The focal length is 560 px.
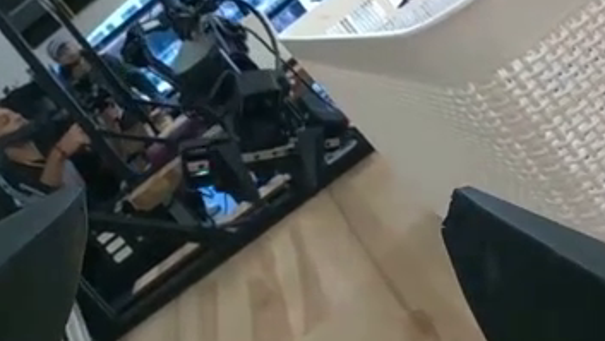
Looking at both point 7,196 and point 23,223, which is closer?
point 23,223

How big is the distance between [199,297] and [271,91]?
1.015 feet

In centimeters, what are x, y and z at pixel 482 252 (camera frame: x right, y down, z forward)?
(3.0, 1.4, 10.1)

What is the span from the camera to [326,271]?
1.885 feet

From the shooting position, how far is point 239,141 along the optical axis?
1.961 feet

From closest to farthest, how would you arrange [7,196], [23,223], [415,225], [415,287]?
1. [23,223]
2. [415,287]
3. [415,225]
4. [7,196]

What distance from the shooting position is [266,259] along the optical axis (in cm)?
69.9

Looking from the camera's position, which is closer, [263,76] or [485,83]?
[485,83]

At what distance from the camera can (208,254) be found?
2.606ft

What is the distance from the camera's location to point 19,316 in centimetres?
7.5

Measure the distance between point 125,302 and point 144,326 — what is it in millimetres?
67

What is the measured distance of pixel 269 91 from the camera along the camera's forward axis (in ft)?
1.899

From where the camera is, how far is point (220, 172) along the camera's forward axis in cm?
57.9

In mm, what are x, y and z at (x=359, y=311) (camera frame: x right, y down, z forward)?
(45, 116, 484)

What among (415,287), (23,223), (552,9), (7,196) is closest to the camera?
(23,223)

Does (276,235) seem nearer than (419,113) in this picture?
No

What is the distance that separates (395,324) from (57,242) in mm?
384

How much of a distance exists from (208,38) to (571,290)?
579mm

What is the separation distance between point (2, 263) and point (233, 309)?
1.932 feet

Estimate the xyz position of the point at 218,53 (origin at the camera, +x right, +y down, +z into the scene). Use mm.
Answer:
(-93, -128, 601)

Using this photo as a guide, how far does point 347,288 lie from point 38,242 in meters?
0.461

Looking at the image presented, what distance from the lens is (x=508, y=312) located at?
0.313 ft

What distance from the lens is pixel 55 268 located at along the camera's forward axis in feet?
0.284
